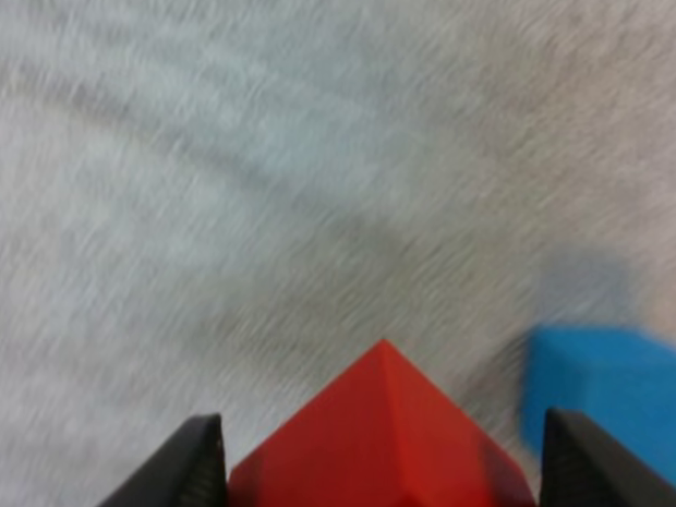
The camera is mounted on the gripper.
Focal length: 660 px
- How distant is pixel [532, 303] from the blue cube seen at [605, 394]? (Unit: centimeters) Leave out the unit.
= 5
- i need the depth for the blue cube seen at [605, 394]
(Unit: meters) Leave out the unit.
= 0.18
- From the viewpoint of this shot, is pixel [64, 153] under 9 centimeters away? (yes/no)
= no
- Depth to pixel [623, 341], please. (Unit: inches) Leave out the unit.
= 8
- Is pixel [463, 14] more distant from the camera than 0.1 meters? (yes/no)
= yes
